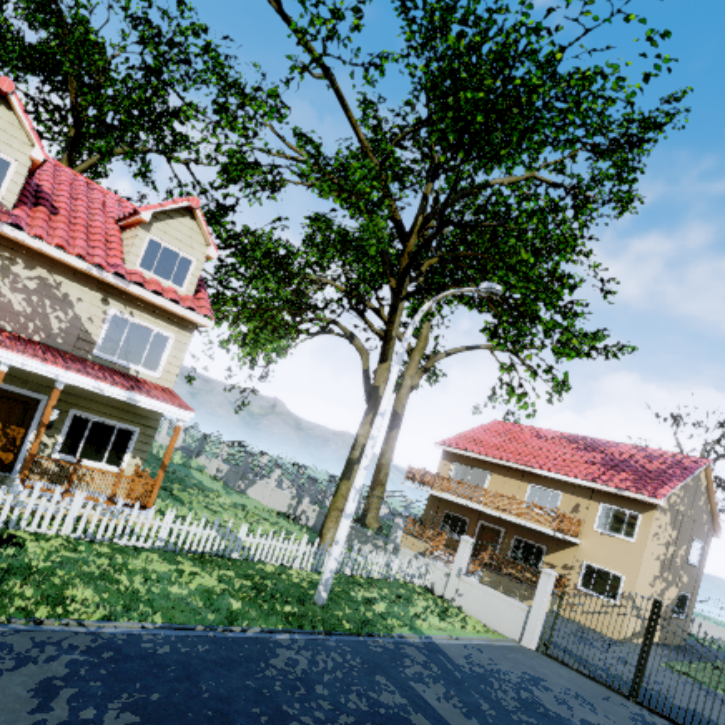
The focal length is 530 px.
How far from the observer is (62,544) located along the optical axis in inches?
427

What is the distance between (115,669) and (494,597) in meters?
14.0

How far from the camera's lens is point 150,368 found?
15.9 meters

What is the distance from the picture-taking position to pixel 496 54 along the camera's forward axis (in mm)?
10213

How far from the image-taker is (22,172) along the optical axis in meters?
13.5

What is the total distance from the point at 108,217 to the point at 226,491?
16.3 metres

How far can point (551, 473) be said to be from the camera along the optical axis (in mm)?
28248

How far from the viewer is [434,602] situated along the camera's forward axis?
58.8 feet

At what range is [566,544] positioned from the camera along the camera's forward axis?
2687cm

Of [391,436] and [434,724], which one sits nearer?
[434,724]

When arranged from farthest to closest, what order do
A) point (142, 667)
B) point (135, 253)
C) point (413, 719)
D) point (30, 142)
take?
point (135, 253)
point (30, 142)
point (413, 719)
point (142, 667)

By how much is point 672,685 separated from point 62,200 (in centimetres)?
2531

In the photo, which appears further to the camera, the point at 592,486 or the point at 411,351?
the point at 411,351

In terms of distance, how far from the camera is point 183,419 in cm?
1456

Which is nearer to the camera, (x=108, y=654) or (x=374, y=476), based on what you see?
(x=108, y=654)

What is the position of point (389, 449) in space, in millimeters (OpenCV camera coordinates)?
(1817, 5975, 35136)

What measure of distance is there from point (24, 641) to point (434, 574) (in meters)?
15.4

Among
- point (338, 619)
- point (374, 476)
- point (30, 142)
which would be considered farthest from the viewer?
point (374, 476)

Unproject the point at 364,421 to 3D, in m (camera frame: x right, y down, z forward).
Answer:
(0.09, 2.40, 20.63)

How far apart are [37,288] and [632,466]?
2766cm

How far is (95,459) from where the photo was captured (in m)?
15.0

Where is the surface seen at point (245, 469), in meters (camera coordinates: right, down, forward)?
(-7.03, 6.56, 31.33)

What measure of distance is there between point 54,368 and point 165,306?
3939 millimetres
